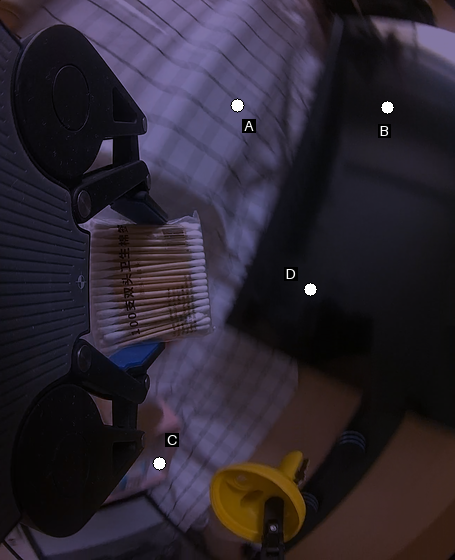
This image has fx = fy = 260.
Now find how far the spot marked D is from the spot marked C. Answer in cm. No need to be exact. 44
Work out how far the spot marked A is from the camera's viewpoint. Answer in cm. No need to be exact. 28
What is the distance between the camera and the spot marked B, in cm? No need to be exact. 28
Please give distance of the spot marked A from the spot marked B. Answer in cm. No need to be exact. 24
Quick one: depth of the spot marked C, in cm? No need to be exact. 42
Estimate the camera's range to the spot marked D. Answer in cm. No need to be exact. 32
